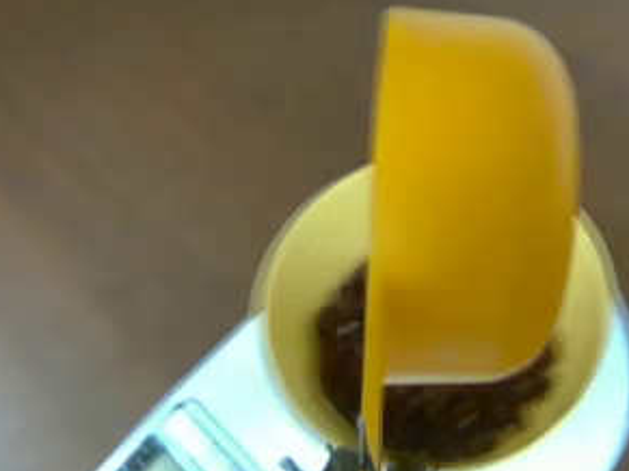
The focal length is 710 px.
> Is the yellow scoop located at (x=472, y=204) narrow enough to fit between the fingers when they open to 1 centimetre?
No
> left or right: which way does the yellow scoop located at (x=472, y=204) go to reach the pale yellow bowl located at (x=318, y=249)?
Left
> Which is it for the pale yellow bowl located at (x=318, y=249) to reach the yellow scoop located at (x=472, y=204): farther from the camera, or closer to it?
Closer
